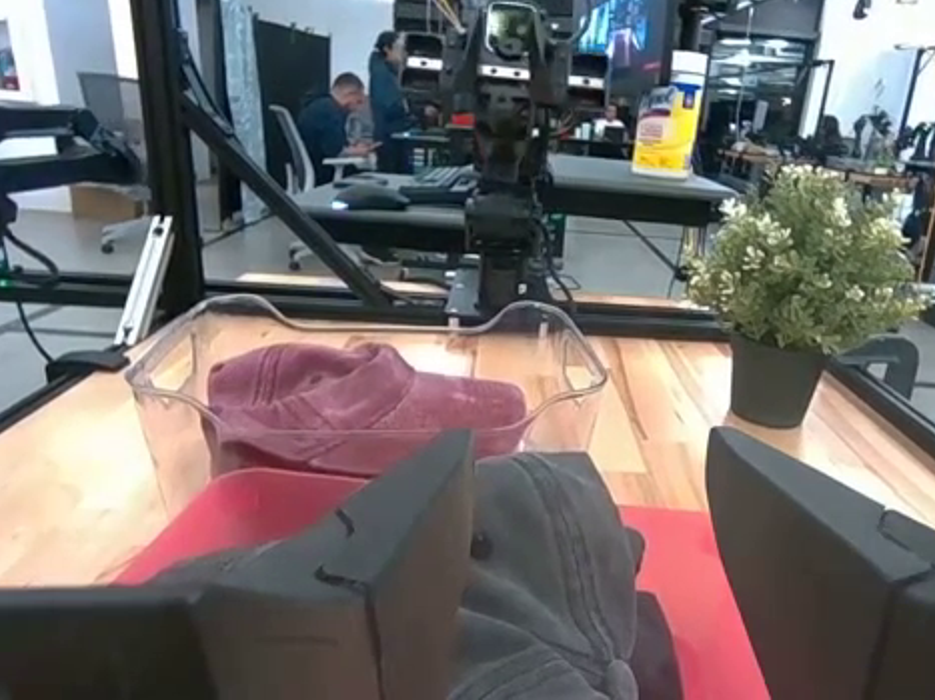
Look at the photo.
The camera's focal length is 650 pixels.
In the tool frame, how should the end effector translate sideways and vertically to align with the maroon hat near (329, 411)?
12.5 cm to the left and 10.5 cm down
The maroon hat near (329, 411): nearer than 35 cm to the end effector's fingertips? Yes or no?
yes
